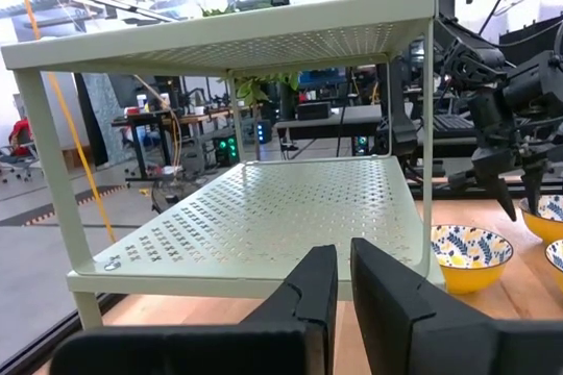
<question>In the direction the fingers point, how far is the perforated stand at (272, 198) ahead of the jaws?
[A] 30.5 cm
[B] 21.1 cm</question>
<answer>B</answer>
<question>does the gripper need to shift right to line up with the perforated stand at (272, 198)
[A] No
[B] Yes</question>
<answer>A</answer>
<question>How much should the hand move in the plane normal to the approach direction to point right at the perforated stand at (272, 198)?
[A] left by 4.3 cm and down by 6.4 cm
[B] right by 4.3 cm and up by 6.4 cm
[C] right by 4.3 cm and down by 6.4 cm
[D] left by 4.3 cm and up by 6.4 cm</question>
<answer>A</answer>
